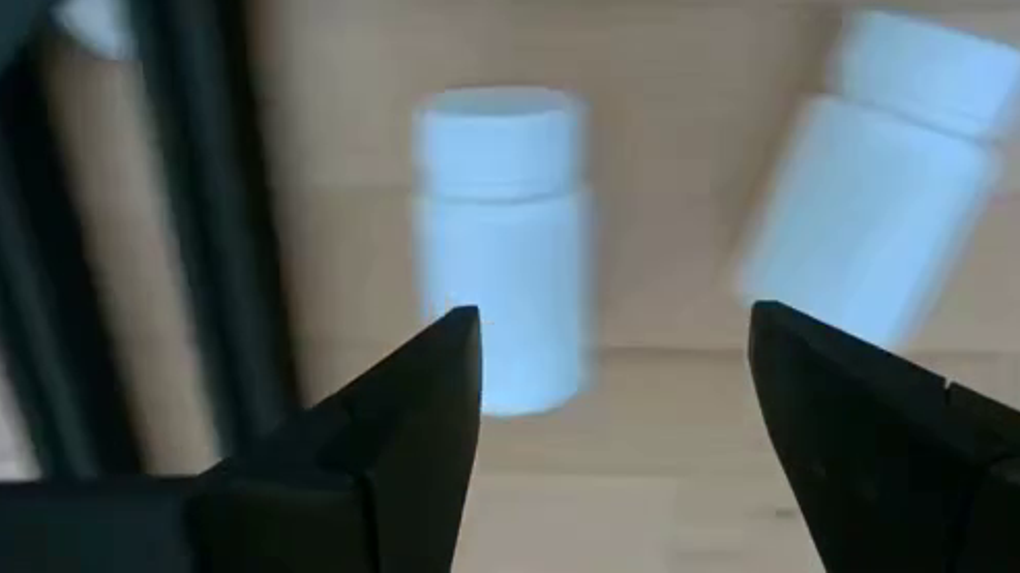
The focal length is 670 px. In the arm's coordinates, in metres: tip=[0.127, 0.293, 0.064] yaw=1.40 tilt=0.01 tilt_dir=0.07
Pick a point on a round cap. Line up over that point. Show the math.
Round cap: pixel (499, 135)
Where the gripper would land: (590, 199)
Error right in the image ≈ -0.021 m
Error up in the image ≈ 0.020 m
Image right, in the arm's axes = (cos(yaw), sin(yaw)) = (cos(1.40), sin(1.40)) = (0.170, 0.985)
Image up, in the arm's axes = (-sin(yaw), cos(yaw)) = (-0.985, 0.170)
Move = error right × image right + error up × image up = -0.021 × (0.170, 0.985) + 0.020 × (-0.985, 0.170) = (-0.023, -0.017) m
Goal = tip + move = (0.127, 0.293) + (-0.023, -0.017) = (0.104, 0.276) m
Distance to move = √((-0.023)² + (-0.017)²) = 0.029 m
Lined up before moving (within 0.02 m)? 0.029 ≥ 0.02, so no
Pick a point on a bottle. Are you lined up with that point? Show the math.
Bottle: pixel (886, 172)
Where the gripper would land: (590, 199)
Error right in the image ≈ 0.059 m
Error up in the image ≈ 0.014 m
Image right, in the arm's axes = (cos(yaw), sin(yaw)) = (cos(1.40), sin(1.40)) = (0.170, 0.985)
Image up, in the arm's axes = (-sin(yaw), cos(yaw)) = (-0.985, 0.170)
Move = error right × image right + error up × image up = 0.059 × (0.170, 0.985) + 0.014 × (-0.985, 0.170) = (-0.004, 0.060) m
Goal = tip + move = (0.127, 0.293) + (-0.004, 0.060) = (0.123, 0.353) m
Distance to move = √((-0.004)² + 0.060²) = 0.060 m
Lined up (within 0.02 m)? 0.060 ≥ 0.02, so no
